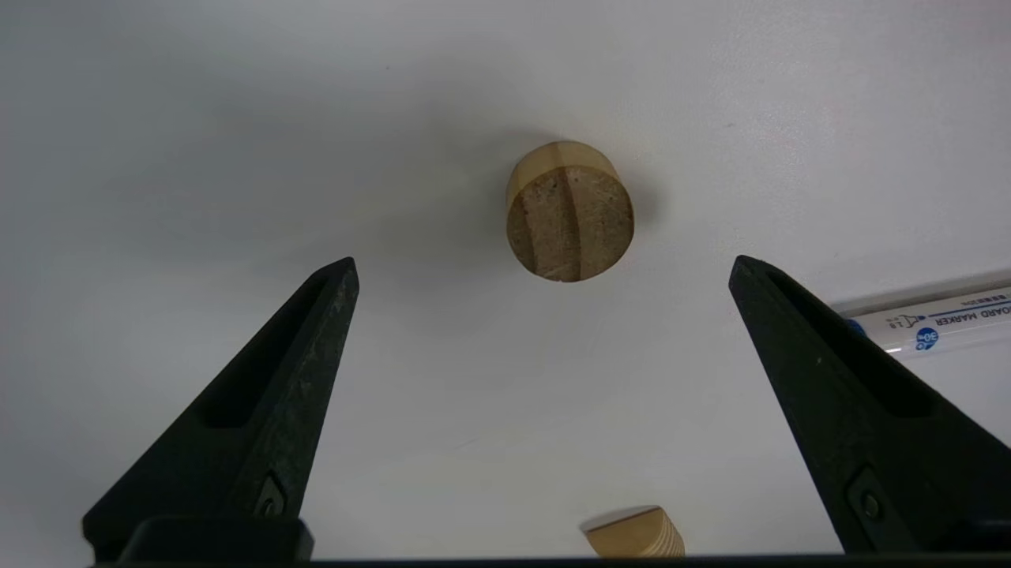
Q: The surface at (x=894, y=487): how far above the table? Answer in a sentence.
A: Its height is 92 millimetres.
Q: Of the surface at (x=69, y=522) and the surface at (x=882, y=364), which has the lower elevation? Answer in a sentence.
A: It's the surface at (x=69, y=522).
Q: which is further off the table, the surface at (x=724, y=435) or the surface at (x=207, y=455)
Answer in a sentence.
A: The surface at (x=207, y=455) is higher.
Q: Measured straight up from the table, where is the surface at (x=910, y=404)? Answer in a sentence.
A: Its height is 81 millimetres.
